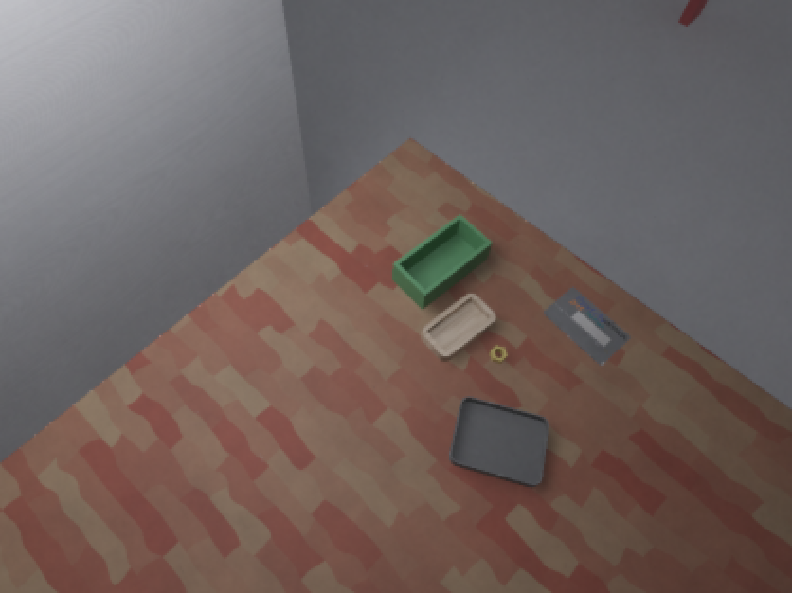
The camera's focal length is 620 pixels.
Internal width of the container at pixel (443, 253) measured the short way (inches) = 1.7
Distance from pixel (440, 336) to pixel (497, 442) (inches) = 5.1
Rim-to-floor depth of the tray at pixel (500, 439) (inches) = 0.4
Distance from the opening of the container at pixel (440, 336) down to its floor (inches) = 0.4
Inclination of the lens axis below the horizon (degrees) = 62
